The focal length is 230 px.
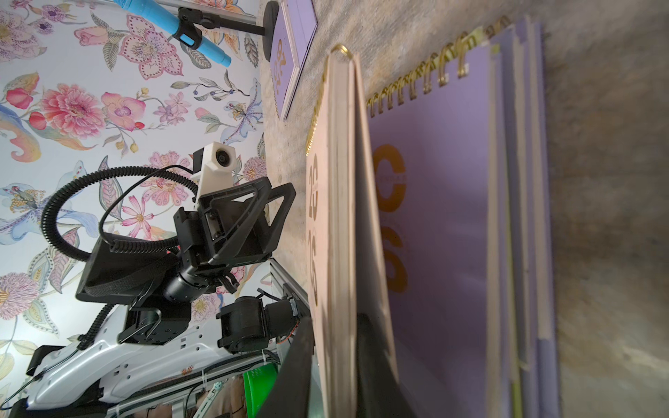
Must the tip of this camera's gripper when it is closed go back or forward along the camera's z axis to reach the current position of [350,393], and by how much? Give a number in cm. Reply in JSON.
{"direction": "back", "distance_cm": 2.2}

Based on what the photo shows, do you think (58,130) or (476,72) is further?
(58,130)

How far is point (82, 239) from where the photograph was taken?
0.624 m

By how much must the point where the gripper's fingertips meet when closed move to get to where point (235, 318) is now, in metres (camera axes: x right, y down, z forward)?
(-0.177, 0.161, 0.355)

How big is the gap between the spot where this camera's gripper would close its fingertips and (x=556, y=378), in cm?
11.2

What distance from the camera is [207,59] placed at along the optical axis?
2.454ft

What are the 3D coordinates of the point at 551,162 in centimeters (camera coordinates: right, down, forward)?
(10.5, -1.6, 10.8)

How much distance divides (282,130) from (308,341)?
0.511 m

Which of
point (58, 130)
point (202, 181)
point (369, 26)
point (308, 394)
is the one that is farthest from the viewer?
point (58, 130)

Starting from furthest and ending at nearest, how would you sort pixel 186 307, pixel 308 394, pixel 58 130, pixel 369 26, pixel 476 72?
1. pixel 58 130
2. pixel 186 307
3. pixel 369 26
4. pixel 476 72
5. pixel 308 394

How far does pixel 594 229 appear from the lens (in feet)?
0.320

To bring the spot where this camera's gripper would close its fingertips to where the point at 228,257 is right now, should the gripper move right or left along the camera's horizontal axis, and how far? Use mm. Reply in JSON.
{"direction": "left", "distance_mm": 92}

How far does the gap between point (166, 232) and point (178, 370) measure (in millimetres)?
415

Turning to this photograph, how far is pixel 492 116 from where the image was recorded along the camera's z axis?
9.1 cm

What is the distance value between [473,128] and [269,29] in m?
0.556

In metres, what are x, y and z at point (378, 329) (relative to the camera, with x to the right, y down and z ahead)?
(0.018, 0.042, 0.081)

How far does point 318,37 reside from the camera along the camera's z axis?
32.6 cm

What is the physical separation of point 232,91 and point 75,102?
399mm

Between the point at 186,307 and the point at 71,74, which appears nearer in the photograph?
the point at 186,307

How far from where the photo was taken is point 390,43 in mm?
198

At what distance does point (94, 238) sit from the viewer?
63.5cm

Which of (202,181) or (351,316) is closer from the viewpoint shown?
(351,316)

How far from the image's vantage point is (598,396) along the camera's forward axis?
0.101m

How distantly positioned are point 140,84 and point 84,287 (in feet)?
2.239

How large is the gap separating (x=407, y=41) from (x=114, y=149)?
2.645 feet

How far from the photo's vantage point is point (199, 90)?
2.425 ft

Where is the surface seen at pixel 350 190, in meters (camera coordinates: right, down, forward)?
(0.008, -0.003, 0.078)
